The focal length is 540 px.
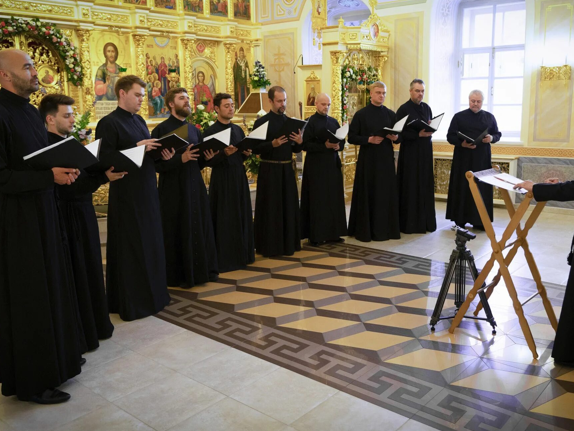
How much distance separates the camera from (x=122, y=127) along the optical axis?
4675 millimetres

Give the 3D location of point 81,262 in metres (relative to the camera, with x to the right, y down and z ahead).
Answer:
(-1.53, 0.35, 4.07)

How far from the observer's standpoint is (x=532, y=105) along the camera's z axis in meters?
9.55

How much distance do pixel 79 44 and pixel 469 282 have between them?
8.39 m

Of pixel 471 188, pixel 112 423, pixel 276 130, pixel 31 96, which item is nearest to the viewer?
pixel 112 423

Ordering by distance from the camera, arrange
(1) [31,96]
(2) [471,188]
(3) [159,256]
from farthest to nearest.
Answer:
(1) [31,96] → (3) [159,256] → (2) [471,188]

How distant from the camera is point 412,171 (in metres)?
7.89

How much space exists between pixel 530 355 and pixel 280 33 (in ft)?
40.3

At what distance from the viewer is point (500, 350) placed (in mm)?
4168

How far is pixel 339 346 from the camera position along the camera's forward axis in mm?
4334

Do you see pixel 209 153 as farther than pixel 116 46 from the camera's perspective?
No

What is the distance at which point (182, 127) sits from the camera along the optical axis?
191 inches

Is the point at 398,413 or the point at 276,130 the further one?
the point at 276,130

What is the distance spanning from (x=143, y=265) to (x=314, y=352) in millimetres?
1752

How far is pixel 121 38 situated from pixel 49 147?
27.8ft

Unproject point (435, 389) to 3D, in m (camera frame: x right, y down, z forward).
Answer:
(1.00, 1.17, 3.62)

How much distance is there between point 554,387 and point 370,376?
1230 millimetres

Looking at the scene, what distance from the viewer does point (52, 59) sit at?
1001cm

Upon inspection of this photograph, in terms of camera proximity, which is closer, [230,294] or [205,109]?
[230,294]

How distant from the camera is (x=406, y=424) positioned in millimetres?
3241

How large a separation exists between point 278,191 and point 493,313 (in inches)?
116

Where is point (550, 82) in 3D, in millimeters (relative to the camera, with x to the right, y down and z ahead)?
(4616, -2323, 9311)

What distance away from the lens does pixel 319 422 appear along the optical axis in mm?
3288
